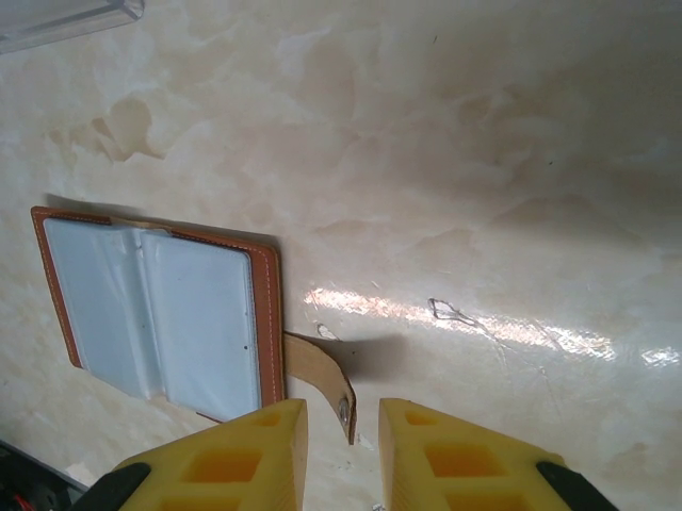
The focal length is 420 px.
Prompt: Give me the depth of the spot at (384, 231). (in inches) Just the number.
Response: 5.9

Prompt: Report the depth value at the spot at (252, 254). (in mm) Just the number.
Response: 173

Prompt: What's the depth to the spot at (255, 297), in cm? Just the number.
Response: 17.9

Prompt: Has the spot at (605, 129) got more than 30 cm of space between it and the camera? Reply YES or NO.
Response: NO

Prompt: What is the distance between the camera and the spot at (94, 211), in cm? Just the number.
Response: 21.9

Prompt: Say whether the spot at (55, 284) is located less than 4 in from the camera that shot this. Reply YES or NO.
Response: NO

